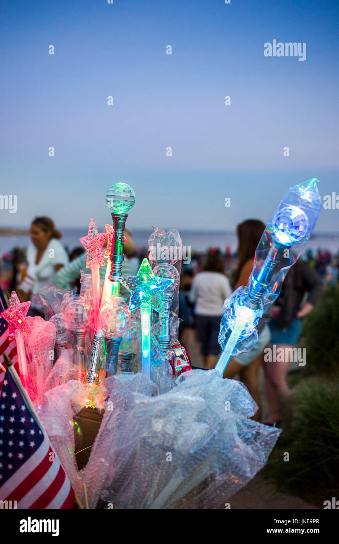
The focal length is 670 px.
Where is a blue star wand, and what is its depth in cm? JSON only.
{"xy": [146, 301], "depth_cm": 114.1}
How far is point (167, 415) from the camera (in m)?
1.03
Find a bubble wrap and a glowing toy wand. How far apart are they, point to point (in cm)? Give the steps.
Bubble wrap: pixel (180, 443), depth ≈ 102.0 cm
Glowing toy wand: pixel (269, 269), depth ≈ 110.5 cm
Difference in the image plane ≈ 30.4 cm
Depth difference = 110.5 - 102.0 = 8.5 cm
Total distance = sqrt(difference in the image plane^2 + depth difference^2) = sqrt(30.4^2 + 8.5^2) = 31.6 cm
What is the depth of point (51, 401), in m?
1.13
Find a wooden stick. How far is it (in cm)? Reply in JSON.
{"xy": [29, 404], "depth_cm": 104.5}
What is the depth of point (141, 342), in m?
1.17
